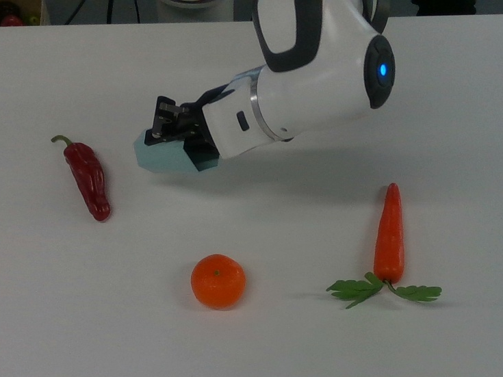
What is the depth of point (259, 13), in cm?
63.0
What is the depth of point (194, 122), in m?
0.76
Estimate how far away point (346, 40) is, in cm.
60.1
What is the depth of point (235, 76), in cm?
70.5
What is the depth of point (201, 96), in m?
0.74
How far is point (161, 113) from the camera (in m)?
0.75
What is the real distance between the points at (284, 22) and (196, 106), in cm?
17.1
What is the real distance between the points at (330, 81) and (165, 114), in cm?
24.0
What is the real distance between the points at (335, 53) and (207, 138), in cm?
20.5
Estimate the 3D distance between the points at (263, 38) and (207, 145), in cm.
22.2
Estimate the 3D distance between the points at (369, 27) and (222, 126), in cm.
18.0
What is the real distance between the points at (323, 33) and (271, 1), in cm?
6.4
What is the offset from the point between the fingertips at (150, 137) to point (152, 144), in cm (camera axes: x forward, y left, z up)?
-0.6, -0.4, -1.0
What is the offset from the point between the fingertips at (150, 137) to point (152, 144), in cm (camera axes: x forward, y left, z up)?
-0.6, -0.5, -1.0
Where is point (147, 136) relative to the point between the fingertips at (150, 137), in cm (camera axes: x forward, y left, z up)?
-1.9, 0.1, -0.2
